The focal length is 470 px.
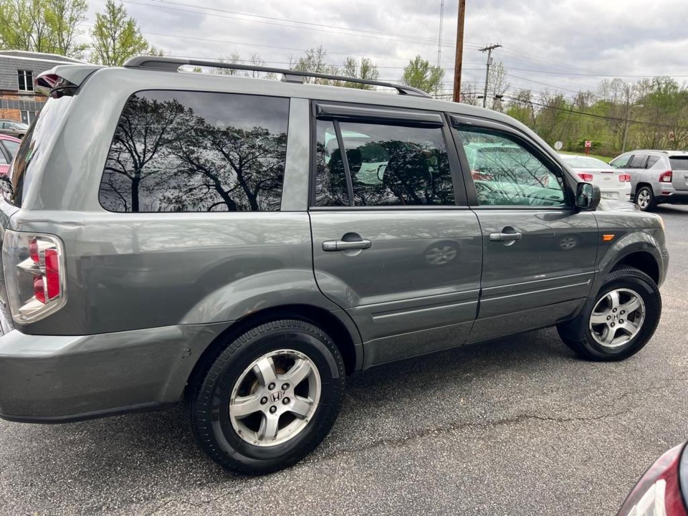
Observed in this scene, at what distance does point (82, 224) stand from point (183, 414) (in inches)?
58.9

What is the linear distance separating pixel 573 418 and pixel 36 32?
47784mm

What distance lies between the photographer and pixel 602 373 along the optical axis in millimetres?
3490

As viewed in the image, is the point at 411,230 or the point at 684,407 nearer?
the point at 411,230

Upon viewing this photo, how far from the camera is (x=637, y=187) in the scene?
1373 cm

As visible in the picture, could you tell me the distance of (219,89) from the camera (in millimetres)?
2137

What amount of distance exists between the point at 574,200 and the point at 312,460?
240 centimetres

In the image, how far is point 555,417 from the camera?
2857 millimetres

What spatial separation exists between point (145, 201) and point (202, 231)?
252 millimetres

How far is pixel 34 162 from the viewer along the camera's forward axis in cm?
193

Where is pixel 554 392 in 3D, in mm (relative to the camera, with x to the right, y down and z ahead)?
(1423, 908, 3180)

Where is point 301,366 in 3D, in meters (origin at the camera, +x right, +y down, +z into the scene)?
(-0.21, 0.53, 2.30)

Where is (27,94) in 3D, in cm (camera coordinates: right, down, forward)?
(-2695, -1396, 4019)

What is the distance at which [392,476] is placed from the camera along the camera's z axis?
2.30 m

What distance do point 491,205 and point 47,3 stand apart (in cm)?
4667

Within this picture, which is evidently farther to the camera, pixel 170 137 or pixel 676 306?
pixel 676 306

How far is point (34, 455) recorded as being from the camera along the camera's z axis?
2398 mm

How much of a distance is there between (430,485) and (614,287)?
2.24 metres

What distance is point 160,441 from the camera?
2.54m

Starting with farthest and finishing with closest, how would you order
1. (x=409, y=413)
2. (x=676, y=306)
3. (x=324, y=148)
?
(x=676, y=306) → (x=409, y=413) → (x=324, y=148)

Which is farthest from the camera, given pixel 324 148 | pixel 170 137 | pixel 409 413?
pixel 409 413

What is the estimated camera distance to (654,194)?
1311 cm
